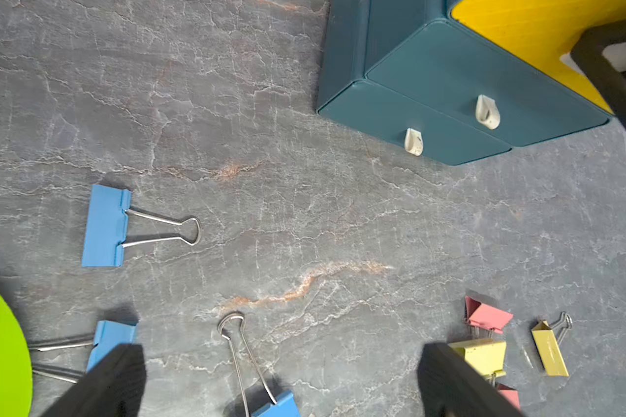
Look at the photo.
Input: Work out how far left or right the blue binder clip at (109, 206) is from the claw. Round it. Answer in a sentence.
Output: With respect to the gripper tips, the lateral displacement of the blue binder clip at (109, 206) is 5 in to the left.
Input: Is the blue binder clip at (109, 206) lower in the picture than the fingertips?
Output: No.
